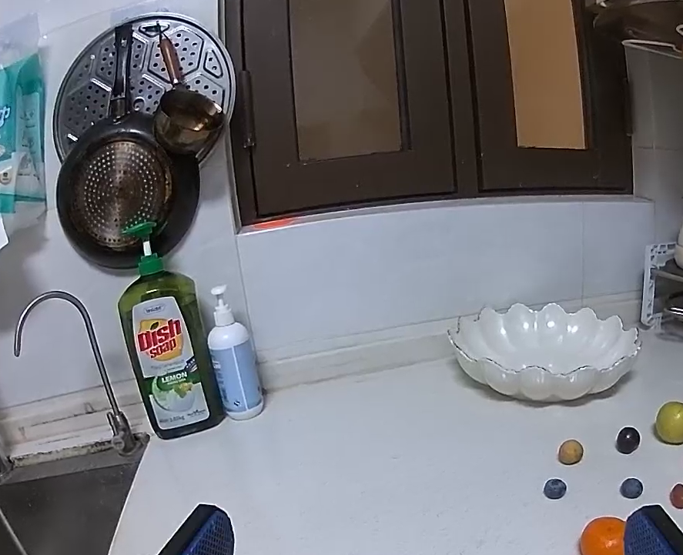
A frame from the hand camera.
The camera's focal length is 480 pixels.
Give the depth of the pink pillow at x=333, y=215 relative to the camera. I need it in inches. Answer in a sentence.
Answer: I don't see a pink pillow.
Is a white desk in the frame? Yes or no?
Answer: yes
